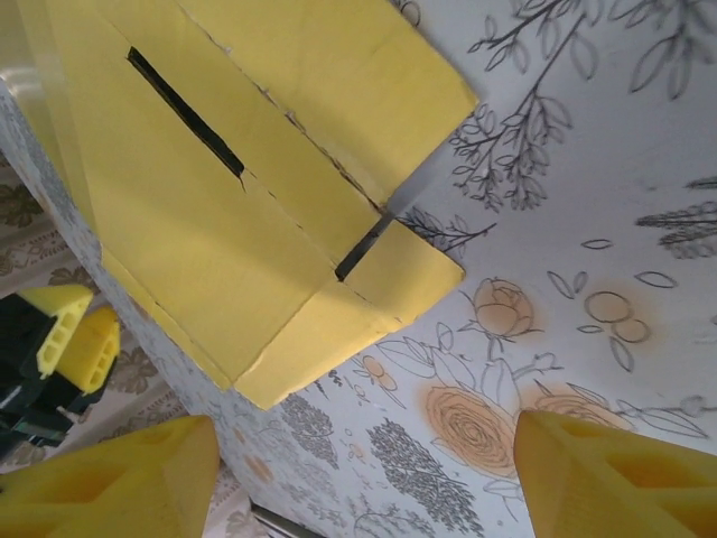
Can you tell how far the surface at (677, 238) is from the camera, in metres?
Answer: 0.076 metres
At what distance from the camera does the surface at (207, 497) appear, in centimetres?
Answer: 9.0 centimetres
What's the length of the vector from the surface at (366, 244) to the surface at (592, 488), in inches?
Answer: 2.9 inches
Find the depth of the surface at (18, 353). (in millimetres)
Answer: 259 millimetres
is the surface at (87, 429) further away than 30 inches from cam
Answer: no
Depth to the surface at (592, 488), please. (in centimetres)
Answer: 6.5 centimetres
